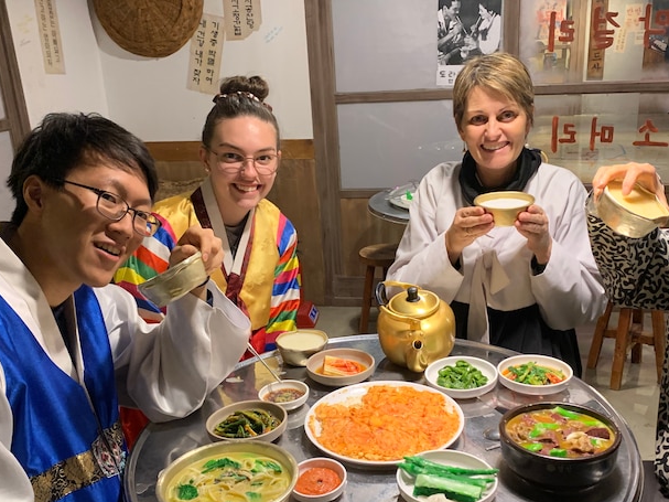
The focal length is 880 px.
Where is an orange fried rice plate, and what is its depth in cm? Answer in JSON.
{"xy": [386, 424], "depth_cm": 154.0}
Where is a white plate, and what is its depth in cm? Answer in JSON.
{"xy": [356, 398], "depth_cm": 165.1}
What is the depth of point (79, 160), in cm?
137.7
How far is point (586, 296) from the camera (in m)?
1.926
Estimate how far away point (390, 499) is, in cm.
137.5
